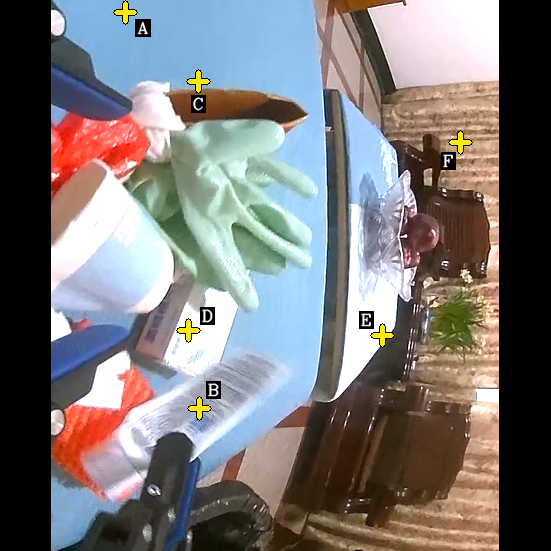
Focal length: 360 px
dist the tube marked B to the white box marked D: 2.4 inches
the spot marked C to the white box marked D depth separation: 1.4 inches
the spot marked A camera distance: 7.3 inches
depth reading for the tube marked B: 7.1 inches
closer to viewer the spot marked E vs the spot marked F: the spot marked E
